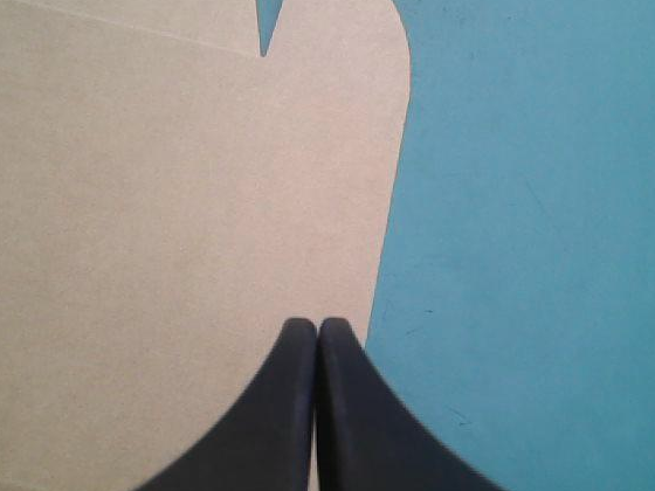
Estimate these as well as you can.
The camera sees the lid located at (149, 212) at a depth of 13.4 in.
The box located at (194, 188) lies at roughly 13.7 in from the camera.
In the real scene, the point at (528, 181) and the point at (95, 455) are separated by 11.9 in, point to point.
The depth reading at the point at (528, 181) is 14.9 in.
